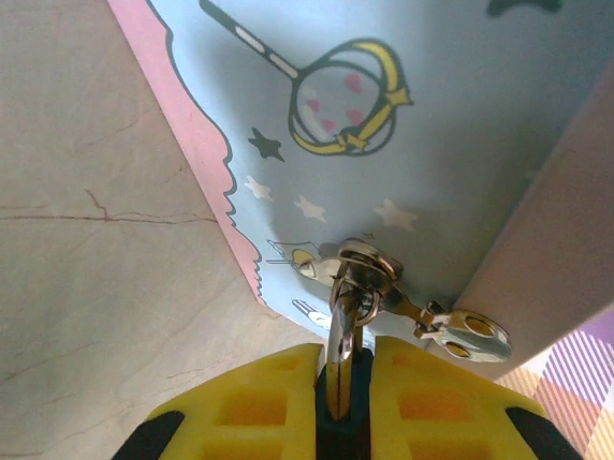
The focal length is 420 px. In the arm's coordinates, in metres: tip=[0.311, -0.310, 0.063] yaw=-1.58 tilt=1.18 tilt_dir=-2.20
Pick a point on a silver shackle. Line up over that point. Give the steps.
Silver shackle: pixel (344, 332)
Spot straight below the gripper: (181, 281)
Gap right in the image ~ 0.001 m
Gap up in the image ~ 0.024 m (measured in the arm's xy plane; from this camera angle, the point appears below the landing spot)
Image right, in the arm's axes = (cos(yaw), sin(yaw)) = (cos(-1.58), sin(-1.58)) = (-0.009, -1.000)
Image up, in the arm's axes = (-sin(yaw), cos(yaw)) = (1.000, -0.009)
Move = gap right * image right + gap up * image up = 0.001 * (-0.009, -1.000) + 0.024 * (1.000, -0.009) = (0.024, -0.001) m
New position = tip + move = (0.311, -0.310) + (0.024, -0.001) = (0.335, -0.311) m
Distance to move = sqrt(0.024**2 + (-0.001)**2) = 0.024 m
Lined up to begin with (within 0.02 m)? 0.024 >= 0.02, so no
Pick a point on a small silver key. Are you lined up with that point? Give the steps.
Small silver key: pixel (341, 358)
Spot straight below the gripper: (181, 281)
Gap right in the image ~ -0.003 m
Gap up in the image ~ 0.024 m (measured in the arm's xy plane; from this camera angle, the point appears below the landing spot)
Image right, in the arm's axes = (cos(yaw), sin(yaw)) = (cos(-1.58), sin(-1.58)) = (-0.009, -1.000)
Image up, in the arm's axes = (-sin(yaw), cos(yaw)) = (1.000, -0.009)
Move = gap right * image right + gap up * image up = -0.003 * (-0.009, -1.000) + 0.024 * (1.000, -0.009) = (0.024, 0.003) m
New position = tip + move = (0.311, -0.310) + (0.024, 0.003) = (0.335, -0.307) m
Distance to move = sqrt(0.024**2 + 0.003**2) = 0.024 m
Lined up (within 0.02 m)? 0.024 >= 0.02, so no
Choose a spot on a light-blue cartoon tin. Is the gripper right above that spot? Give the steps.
Light-blue cartoon tin: pixel (429, 74)
Spot straight below the gripper: (181, 281)
Gap right in the image ~ 0.018 m
Gap up in the image ~ 0.068 m
Image right, in the arm's axes = (cos(yaw), sin(yaw)) = (cos(-1.58), sin(-1.58)) = (-0.009, -1.000)
Image up, in the arm's axes = (-sin(yaw), cos(yaw)) = (1.000, -0.009)
Move = gap right * image right + gap up * image up = 0.018 * (-0.009, -1.000) + 0.068 * (1.000, -0.009) = (0.068, -0.019) m
New position = tip + move = (0.311, -0.310) + (0.068, -0.019) = (0.379, -0.329) m
Distance to move = sqrt(0.068**2 + (-0.019)**2) = 0.071 m
Lined up (within 0.02 m)? 0.071 >= 0.02, so no
